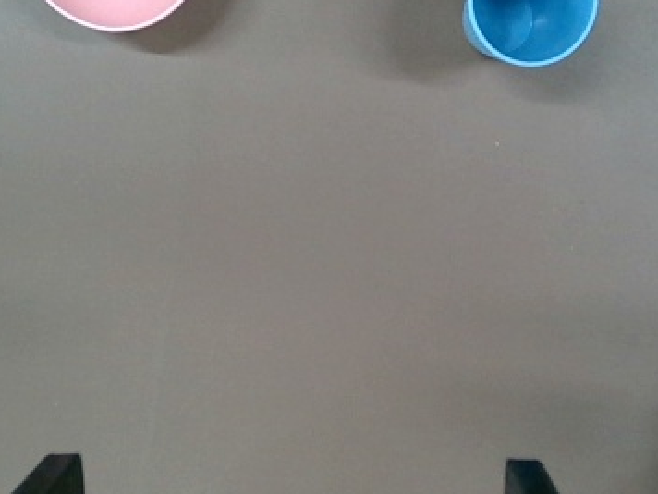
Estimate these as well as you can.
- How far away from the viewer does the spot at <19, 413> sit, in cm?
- Measured from the camera, the spot at <19, 413> is 61.6cm away.
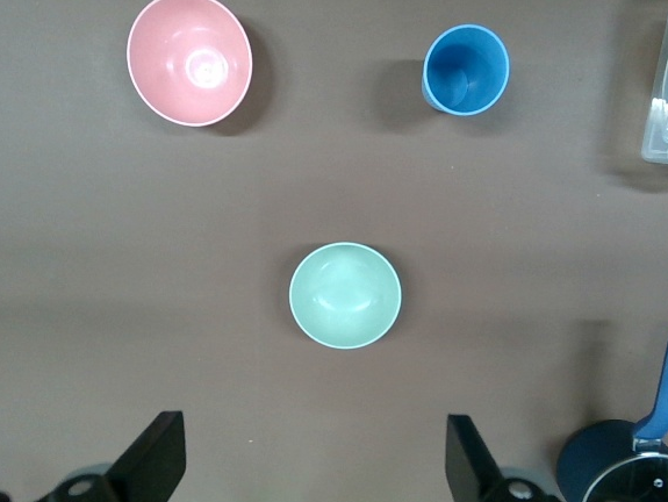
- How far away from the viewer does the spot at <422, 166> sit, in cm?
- Measured from the camera, the spot at <422, 166> is 55.6cm away.
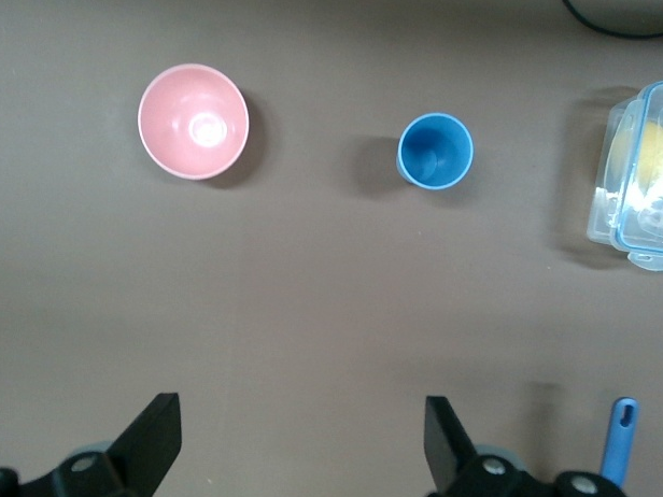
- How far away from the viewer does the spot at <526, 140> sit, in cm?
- Measured from the camera, the spot at <526, 140> is 56.0cm away.
